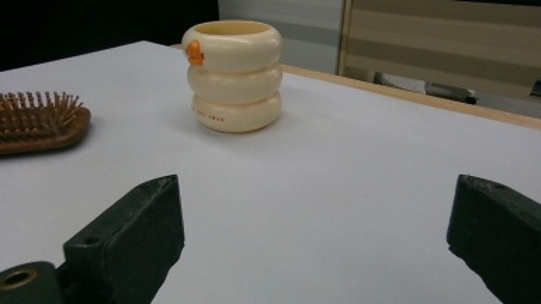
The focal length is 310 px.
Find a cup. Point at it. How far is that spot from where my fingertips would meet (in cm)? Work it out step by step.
Where the fingertips would meet: at (311, 186), depth ≈ 11.2 cm
Cup: at (232, 73), depth ≈ 29.4 cm
Forward = object depth - fingertip depth = 29.4 - 11.2 = 18.2 cm
Right of the fingertips ≈ -6.2 cm
Down from the fingertips ≈ -9.8 cm
Straight-line distance = √(forward² + right² + down²) = √(18.2² + (-6.2)² + (-9.8)²) = 21.6 cm
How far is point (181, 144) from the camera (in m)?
0.314
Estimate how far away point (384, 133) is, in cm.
34.1
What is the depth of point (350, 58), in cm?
150.4
